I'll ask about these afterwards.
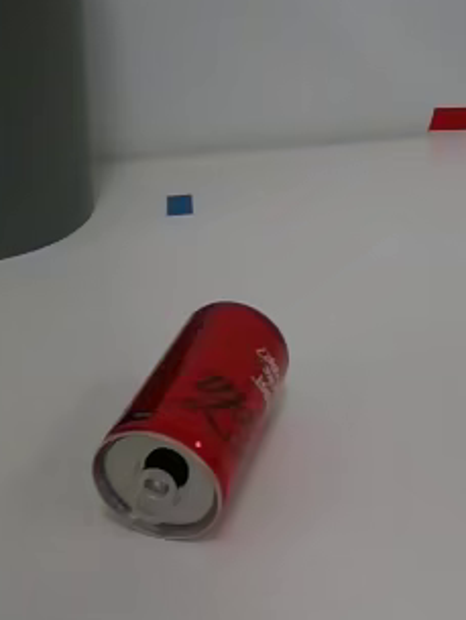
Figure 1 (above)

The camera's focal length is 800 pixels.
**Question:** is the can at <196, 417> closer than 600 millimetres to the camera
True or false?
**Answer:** true

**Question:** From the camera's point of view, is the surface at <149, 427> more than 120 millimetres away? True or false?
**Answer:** true

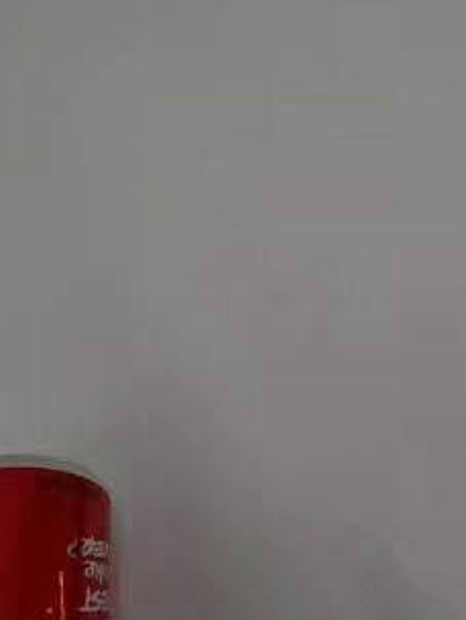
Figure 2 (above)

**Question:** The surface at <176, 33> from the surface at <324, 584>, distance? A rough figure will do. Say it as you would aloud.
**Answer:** two hundred seventy-eight millimetres

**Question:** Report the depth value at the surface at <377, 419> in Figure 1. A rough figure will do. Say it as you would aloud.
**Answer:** three hundred seventy millimetres

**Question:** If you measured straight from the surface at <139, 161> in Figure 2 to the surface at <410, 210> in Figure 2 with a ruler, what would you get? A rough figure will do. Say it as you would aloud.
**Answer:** one hundred eighteen millimetres

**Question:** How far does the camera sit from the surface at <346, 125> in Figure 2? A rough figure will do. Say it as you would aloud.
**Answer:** three hundred sixty-nine millimetres

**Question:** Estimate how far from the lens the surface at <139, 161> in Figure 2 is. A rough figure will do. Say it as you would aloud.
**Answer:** three hundred sixty-four millimetres

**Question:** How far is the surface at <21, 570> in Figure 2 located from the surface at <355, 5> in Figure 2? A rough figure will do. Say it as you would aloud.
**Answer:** three hundred eighteen millimetres

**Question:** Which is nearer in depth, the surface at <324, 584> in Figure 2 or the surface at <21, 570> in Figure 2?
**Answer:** the surface at <21, 570> in Figure 2

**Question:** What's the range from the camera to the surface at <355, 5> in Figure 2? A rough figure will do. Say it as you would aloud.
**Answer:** four hundred fourteen millimetres

